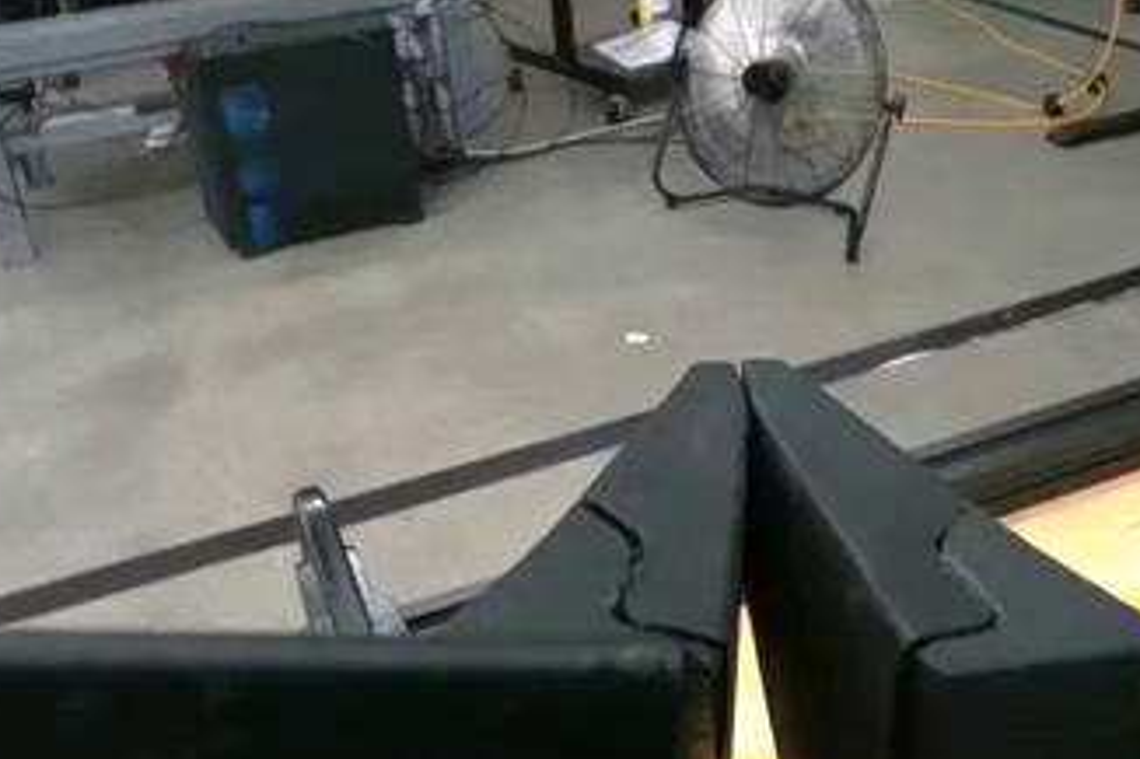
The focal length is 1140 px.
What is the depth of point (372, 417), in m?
1.924
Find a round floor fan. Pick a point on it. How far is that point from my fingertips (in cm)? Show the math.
Where the fingertips would meet: at (730, 413), depth ≈ 11.0 cm
Round floor fan: at (781, 99), depth ≈ 232.2 cm
Forward = object depth - fingertip depth = 232.2 - 11.0 = 221.2 cm
Right of the fingertips ≈ 30.9 cm
Down from the fingertips ≈ -25.6 cm
Total distance = √(forward² + right² + down²) = √(221.2² + 30.9² + (-25.6)²) = 224.8 cm
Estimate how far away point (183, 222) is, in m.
2.768
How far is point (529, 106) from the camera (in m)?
3.322
